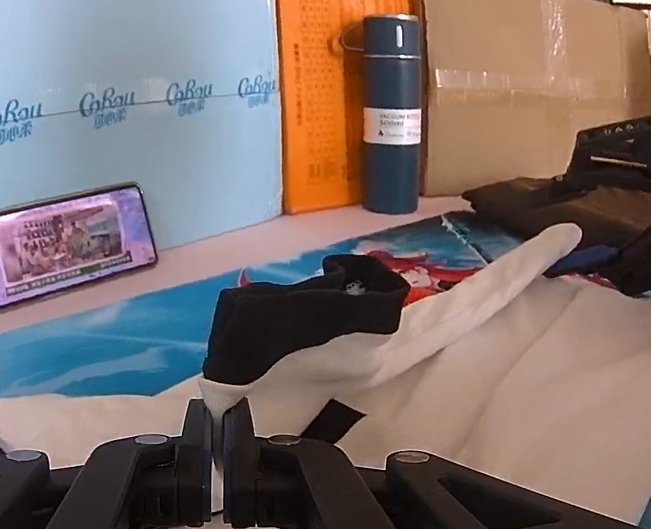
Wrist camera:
What's the range from the camera to the spot at pixel (175,53)? Seen from the camera, the spot at pixel (175,53) lies at a depth of 47.7 cm.
which is nearer, the spot at pixel (257,512) or the spot at pixel (599,375) In this photo, of the spot at pixel (257,512) and the spot at pixel (599,375), the one closer to the camera is the spot at pixel (257,512).
I'd like the distance from the camera to the spot at pixel (464,35). The spot at pixel (464,35) is at a depth of 66.8 cm.
What is the distance between the camera and the spot at pixel (593,424)? The depth of the spot at pixel (593,424) is 24.3 cm.
Let me check the distance from the spot at pixel (70,148) to the spot at pixel (464,35). The vector from the spot at pixel (70,148) to the spot at pixel (464,35) has a length of 48.4 cm.
How far from the camera would you say the spot at pixel (568,216) is? From the lens, the spot at pixel (568,216) is about 50.6 cm away.
Depth estimate for the spot at pixel (70,148), please. Looking through the camera, the spot at pixel (70,148) is about 41.9 cm away.
